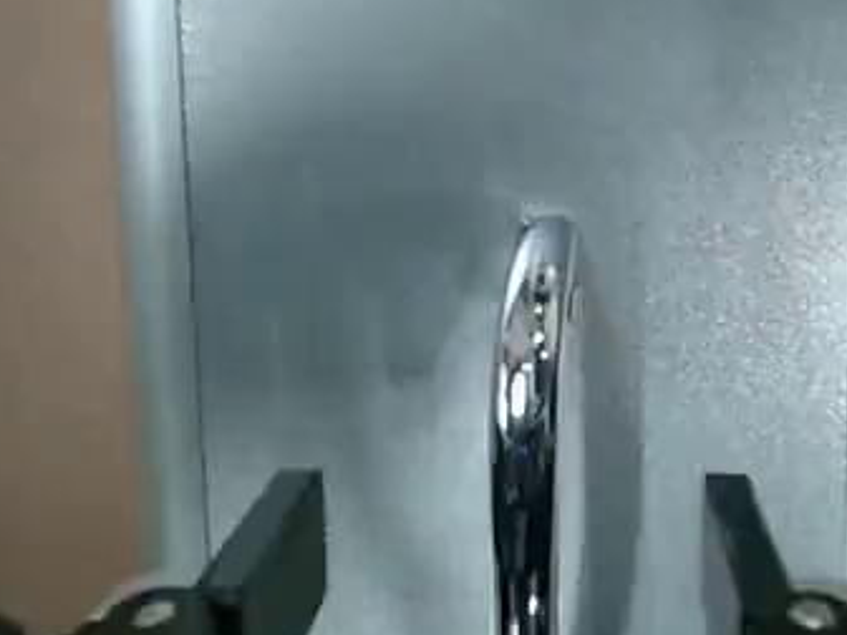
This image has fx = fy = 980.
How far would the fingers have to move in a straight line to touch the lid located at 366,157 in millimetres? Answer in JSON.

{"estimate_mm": 72}

